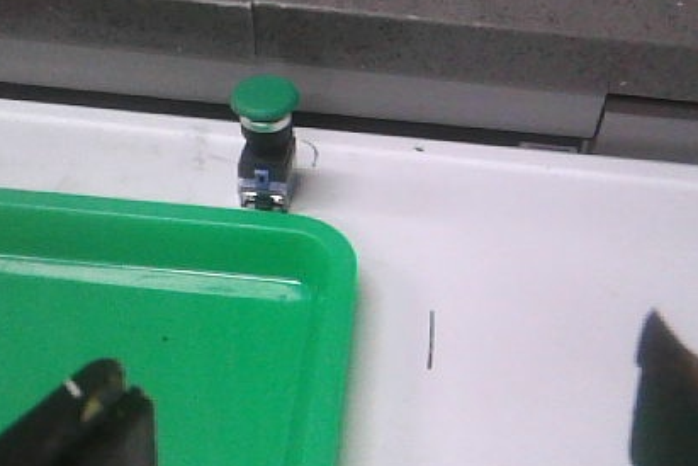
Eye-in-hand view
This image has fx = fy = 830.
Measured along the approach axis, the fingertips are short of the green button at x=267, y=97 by 357 millimetres.
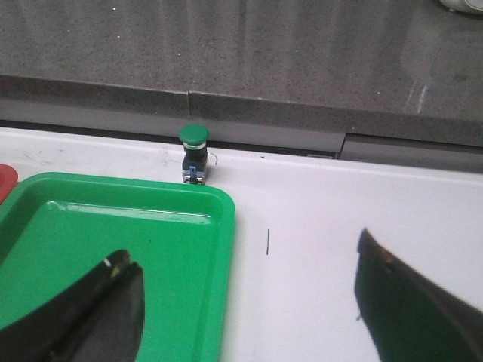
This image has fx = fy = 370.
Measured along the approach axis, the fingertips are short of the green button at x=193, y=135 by 354 millimetres.
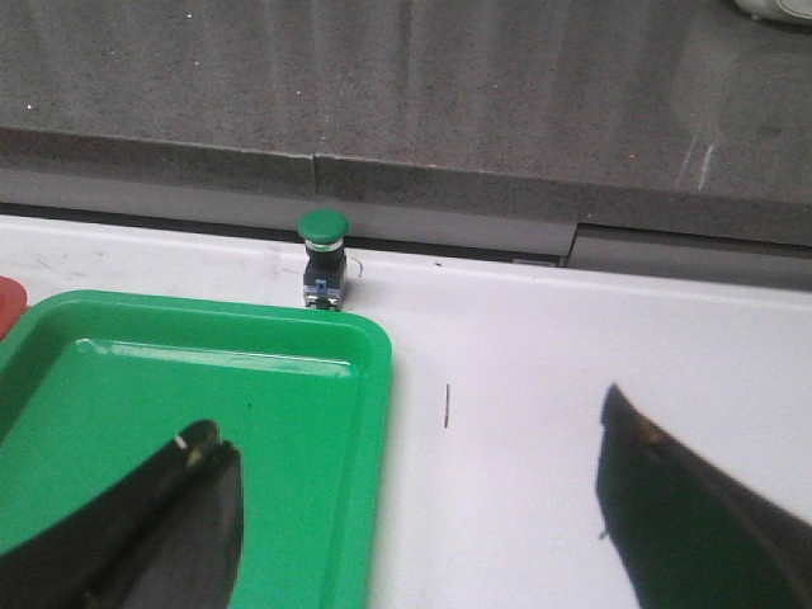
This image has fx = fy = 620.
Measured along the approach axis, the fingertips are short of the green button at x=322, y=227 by 356 millimetres.
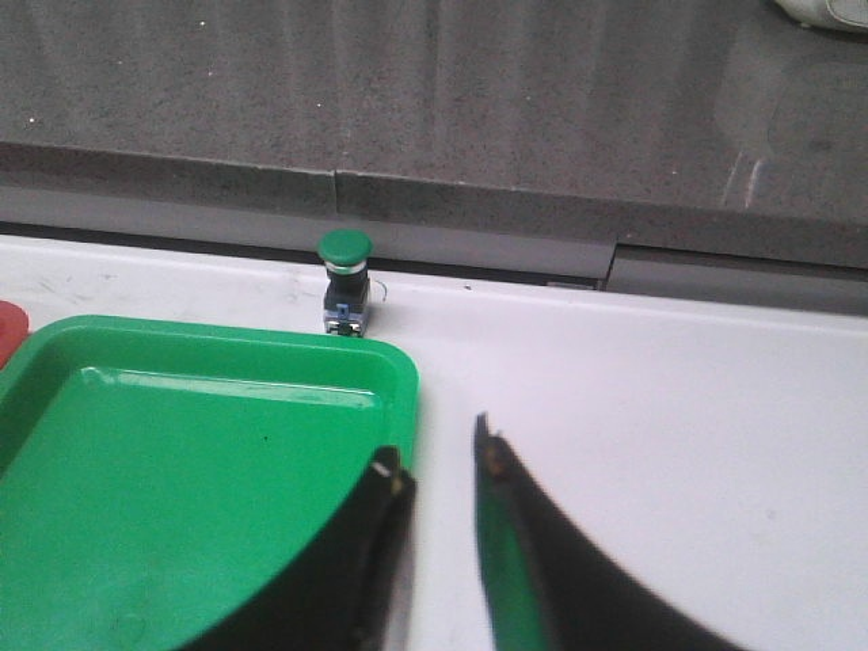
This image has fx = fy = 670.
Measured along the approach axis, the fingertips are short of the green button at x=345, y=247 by 357 millimetres.
